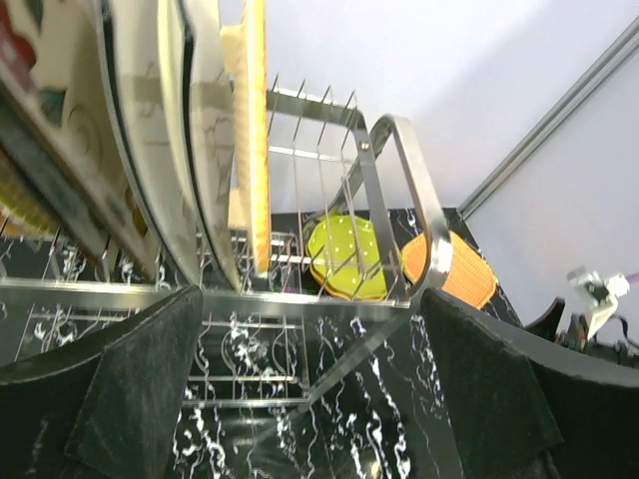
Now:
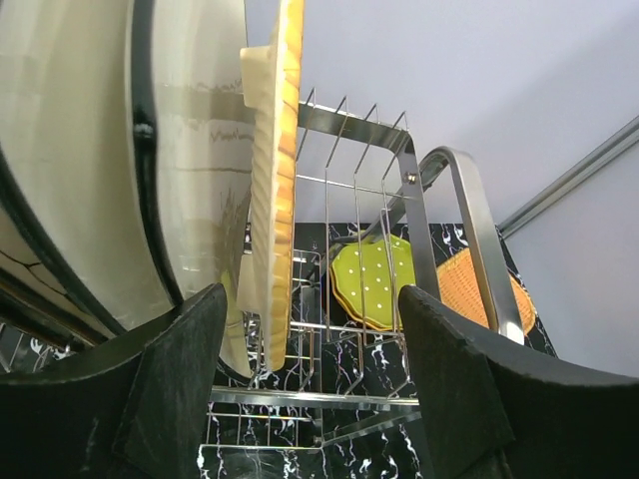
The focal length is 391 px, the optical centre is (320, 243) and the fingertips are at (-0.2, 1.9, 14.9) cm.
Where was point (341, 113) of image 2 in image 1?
[302, 96]
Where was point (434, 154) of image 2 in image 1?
[380, 122]
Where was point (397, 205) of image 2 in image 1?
[356, 174]
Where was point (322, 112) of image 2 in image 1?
[286, 97]
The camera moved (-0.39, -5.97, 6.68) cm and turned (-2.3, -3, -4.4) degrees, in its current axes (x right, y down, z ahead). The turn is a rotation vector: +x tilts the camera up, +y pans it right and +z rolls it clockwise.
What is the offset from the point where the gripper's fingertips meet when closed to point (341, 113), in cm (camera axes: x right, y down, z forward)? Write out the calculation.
Same point in image 1: (302, 96)
Lens distortion: small
Corrected for the turn = (302, 96) rotated by (2.3, 3, 4.4) degrees = (334, 78)
Parallax in y = 78 − 113 = -35 px
Pixels from centre = 78 − 243 = -165 px
Depth = (focal length × move down − pixels from centre × move ahead) / parallax = (391 × (-5.97) − (-165) × 6.68) / (-35) = (-2334.27 − (-1102.2)) / (-35) = -1232.07 / (-35) = 35.2 cm
Right of the camera = (x − centre x) × depth / focal length = (341 − 320) × 35.2 / 391 = 1.9 cm
Down from the camera = (y − centre y) × depth / focal length = (113 − 243) × 35.2 / 391 = -11.7 cm
From the fingertips = (right, down, depth) − fingertips = (1.9, -11.7, 35.2) − (-0.2, 1.9, 14.9) = (2.1, -13.6, 20.3) cm
Between the fingers? no
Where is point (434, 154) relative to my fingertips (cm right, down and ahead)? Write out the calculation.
Same point in image 1: (380, 122)
Lens distortion: small
Corrected for the turn = (380, 122) rotated by (2.3, 3, 4.4) degrees = (412, 109)
Parallax in y = 109 − 154 = -45 px
Pixels from centre = 109 − 243 = -134 px
Depth = (focal length × move down − pixels from centre × move ahead) / parallax = (391 × (-5.97) − (-134) × 6.68) / (-45) = (-2334.27 − (-895.12)) / (-45) = -1439.15 / (-45) = 32.0 cm
Right of the camera = (x − centre x) × depth / focal length = (434 − 320) × 32.0 / 391 = 9.3 cm
Down from the camera = (y − centre y) × depth / focal length = (154 − 243) × 32.0 / 391 = -7.3 cm
From the fingertips = (right, down, depth) − fingertips = (9.3, -7.3, 32.0) − (-0.2, 1.9, 14.9) = (9.5, -9.2, 17.1) cm
Between the fingers? no
